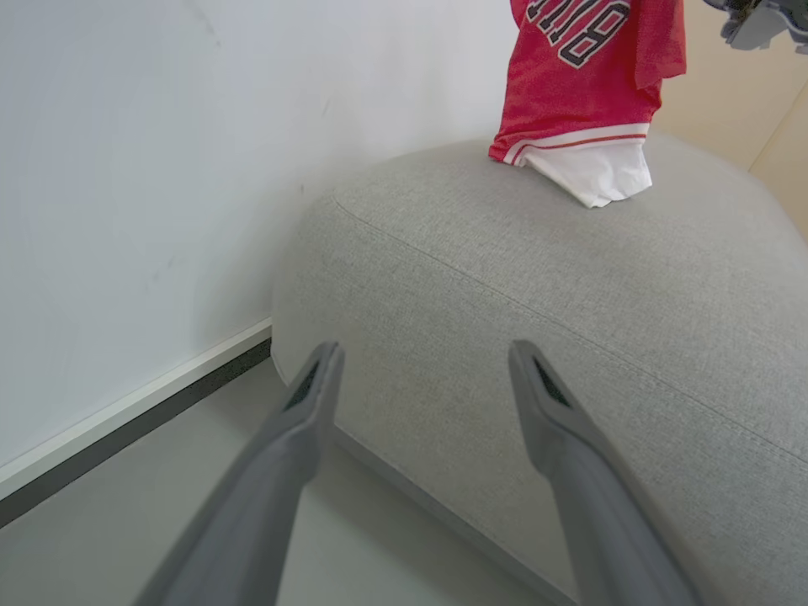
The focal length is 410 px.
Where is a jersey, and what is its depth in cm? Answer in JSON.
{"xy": [583, 77], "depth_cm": 36.8}
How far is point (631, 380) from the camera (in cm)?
28.2
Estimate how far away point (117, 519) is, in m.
0.419
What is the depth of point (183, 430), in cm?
51.4
